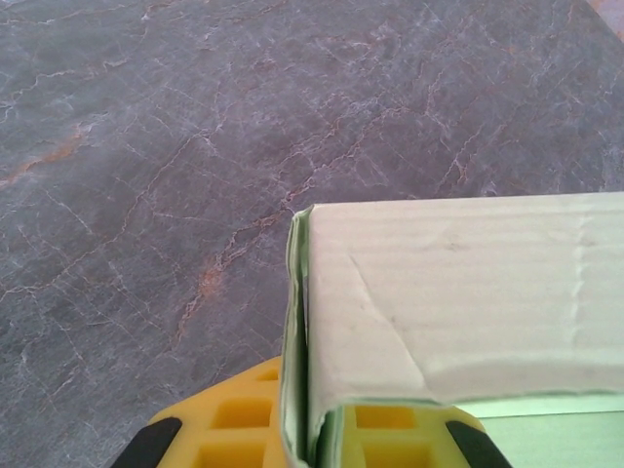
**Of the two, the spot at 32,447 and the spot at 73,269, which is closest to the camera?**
the spot at 32,447

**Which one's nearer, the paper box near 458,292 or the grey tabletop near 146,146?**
the paper box

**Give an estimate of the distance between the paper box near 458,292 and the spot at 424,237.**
approximately 1.0 cm

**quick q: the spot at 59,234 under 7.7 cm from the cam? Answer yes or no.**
no

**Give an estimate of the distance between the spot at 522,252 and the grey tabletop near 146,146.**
approximately 19.7 cm

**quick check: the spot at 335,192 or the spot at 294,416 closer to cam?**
the spot at 294,416

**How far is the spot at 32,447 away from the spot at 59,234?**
approximately 8.8 cm

